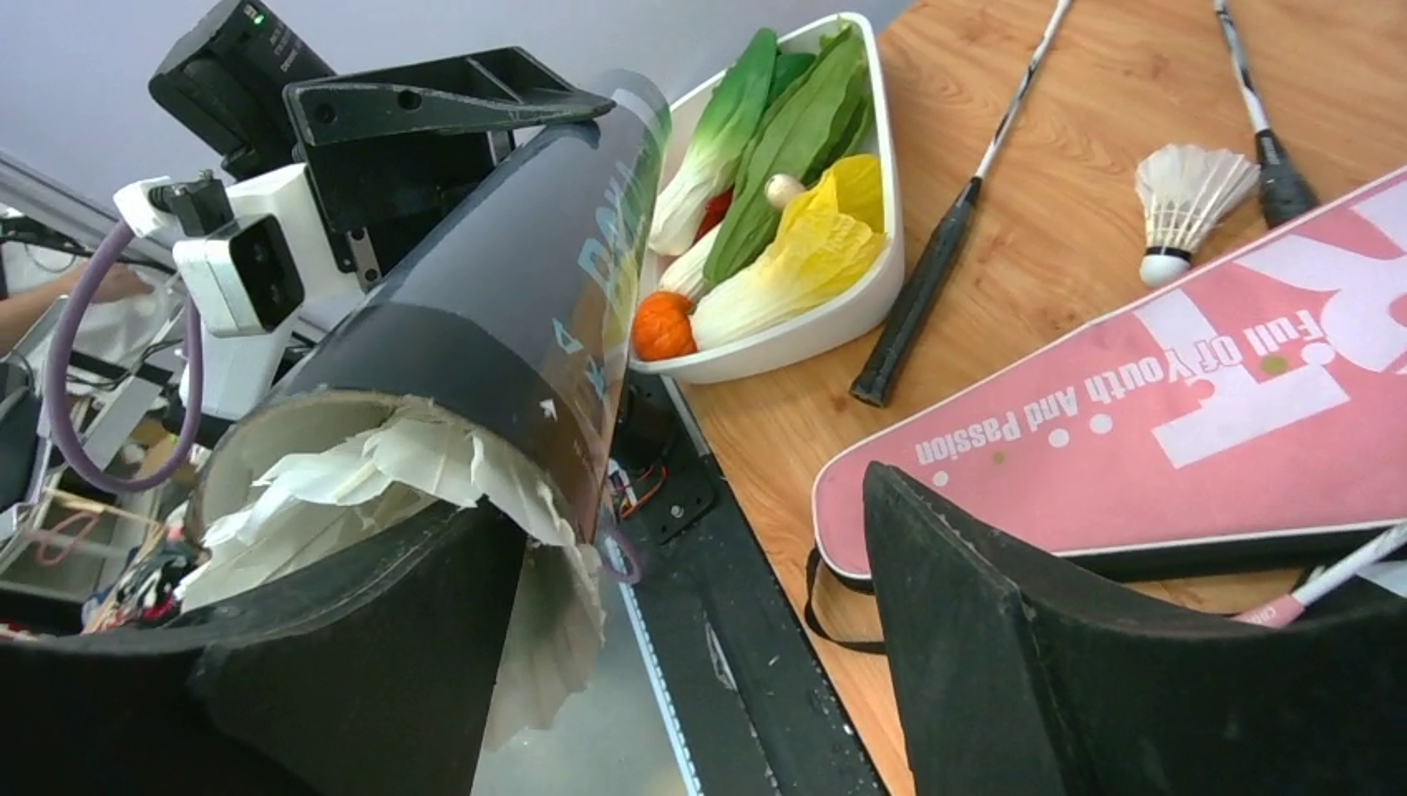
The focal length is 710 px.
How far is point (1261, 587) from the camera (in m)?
0.362
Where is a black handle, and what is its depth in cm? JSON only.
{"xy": [871, 388], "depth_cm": 53.9}
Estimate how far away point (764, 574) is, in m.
0.543
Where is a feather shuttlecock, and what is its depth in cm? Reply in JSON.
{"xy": [1193, 181], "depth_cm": 43.2}
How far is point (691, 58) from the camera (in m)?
0.756
